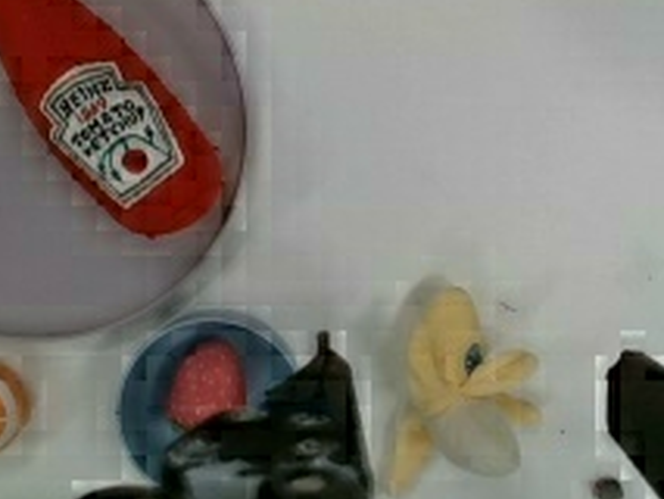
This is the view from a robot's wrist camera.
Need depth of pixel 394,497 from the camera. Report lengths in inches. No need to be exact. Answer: Looks like 22 inches.
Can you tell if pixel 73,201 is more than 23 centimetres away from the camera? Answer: Yes.
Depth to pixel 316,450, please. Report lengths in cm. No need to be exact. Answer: I'd estimate 12 centimetres.
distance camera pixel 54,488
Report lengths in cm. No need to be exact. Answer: The camera is 57 centimetres from pixel 54,488.
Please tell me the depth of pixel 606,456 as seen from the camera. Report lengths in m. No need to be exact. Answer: Roughly 0.57 metres from the viewpoint.
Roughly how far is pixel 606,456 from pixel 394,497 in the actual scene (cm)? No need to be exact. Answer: Just about 13 centimetres.
